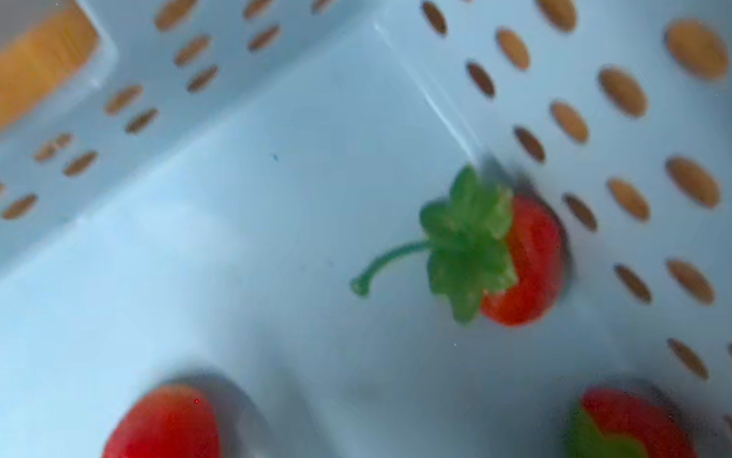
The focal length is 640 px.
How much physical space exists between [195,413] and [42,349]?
3.7 cm

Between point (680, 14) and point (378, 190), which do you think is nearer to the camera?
point (680, 14)

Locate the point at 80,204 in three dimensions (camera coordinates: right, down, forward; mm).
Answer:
(-63, -5, 131)

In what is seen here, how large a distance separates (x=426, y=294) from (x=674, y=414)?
0.052 m

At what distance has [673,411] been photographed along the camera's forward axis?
150 millimetres

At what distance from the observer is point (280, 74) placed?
144 mm

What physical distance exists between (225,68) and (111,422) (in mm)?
74

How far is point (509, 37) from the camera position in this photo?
118 millimetres

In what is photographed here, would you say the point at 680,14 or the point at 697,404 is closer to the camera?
the point at 680,14

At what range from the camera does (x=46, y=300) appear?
0.434 feet

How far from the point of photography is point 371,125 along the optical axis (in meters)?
0.148

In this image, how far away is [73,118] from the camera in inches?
3.68

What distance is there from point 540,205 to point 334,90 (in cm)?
4.9

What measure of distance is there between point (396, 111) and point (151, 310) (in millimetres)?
69

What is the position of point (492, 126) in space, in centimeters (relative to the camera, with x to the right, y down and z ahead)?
(2.4, -2.0, 14.2)

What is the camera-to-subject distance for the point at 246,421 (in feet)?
0.449

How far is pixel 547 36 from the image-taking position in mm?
111

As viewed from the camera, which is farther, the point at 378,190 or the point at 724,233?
the point at 378,190

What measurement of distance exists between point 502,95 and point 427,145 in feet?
0.074

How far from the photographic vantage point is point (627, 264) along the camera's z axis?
134mm

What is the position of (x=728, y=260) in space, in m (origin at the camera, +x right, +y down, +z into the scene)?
(0.052, 0.004, 0.114)
